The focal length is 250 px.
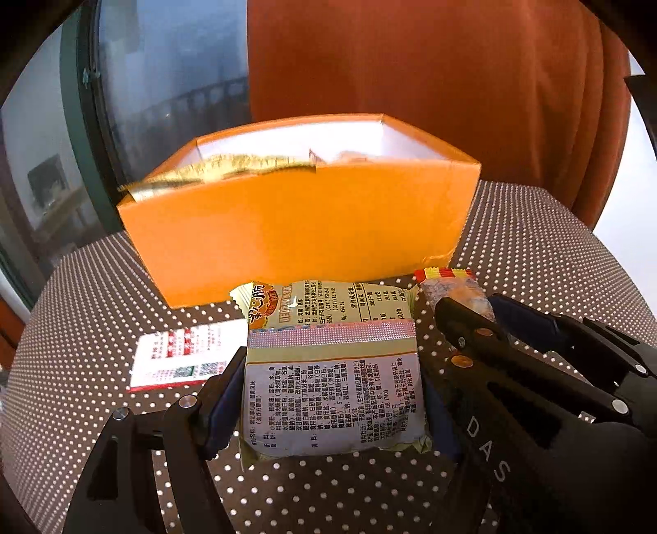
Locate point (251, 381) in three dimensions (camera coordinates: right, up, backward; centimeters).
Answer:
(-3.2, -4.1, -9.2)

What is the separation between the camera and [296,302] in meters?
0.110

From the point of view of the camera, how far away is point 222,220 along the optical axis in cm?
15.9

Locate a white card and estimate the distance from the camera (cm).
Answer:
(184, 357), 18.6 cm

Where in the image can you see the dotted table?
(554,263)

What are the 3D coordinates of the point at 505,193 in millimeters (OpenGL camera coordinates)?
(358, 175, -408)

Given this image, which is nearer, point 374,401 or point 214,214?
point 374,401

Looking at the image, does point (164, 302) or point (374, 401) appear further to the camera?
point (164, 302)

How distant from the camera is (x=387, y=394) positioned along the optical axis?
88 mm

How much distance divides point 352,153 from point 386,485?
39.8 centimetres

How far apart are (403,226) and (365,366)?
0.132m

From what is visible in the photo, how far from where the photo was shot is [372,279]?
0.234 meters

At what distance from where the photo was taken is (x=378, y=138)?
339 mm

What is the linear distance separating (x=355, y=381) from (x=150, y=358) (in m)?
0.203

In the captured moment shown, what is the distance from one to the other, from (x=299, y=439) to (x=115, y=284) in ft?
1.098

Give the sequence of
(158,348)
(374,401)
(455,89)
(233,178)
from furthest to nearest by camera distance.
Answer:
(455,89)
(158,348)
(233,178)
(374,401)

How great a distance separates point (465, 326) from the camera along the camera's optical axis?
99 mm

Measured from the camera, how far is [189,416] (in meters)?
0.063

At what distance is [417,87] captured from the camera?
33.6 cm

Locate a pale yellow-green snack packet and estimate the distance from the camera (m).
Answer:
(332,390), 0.090 m

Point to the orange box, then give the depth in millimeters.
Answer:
(296, 222), 173 millimeters
